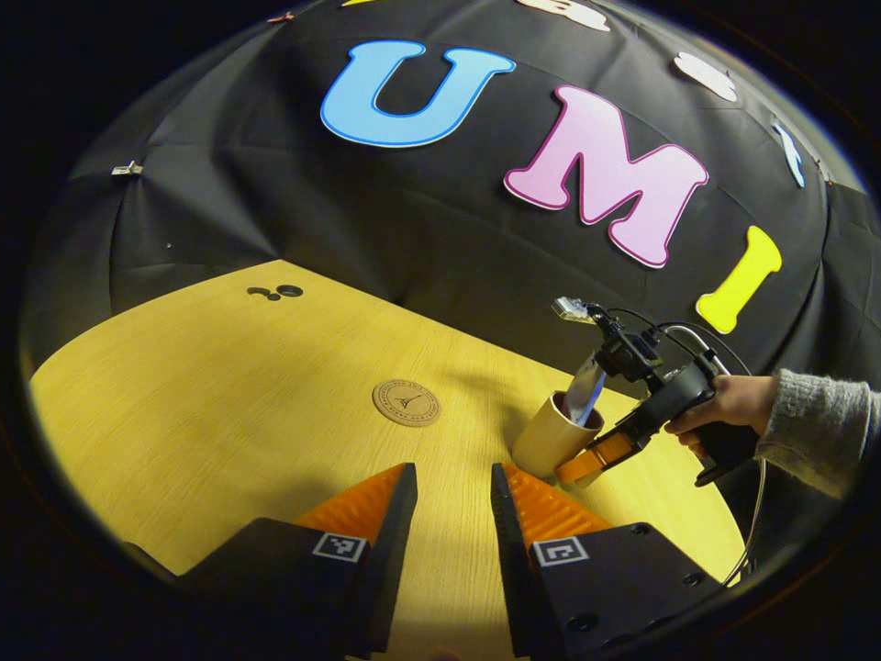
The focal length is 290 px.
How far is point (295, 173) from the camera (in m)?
0.428
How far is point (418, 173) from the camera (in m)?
0.433
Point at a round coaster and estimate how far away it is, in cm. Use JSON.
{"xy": [402, 397], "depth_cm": 37.0}
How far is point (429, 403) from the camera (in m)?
0.382
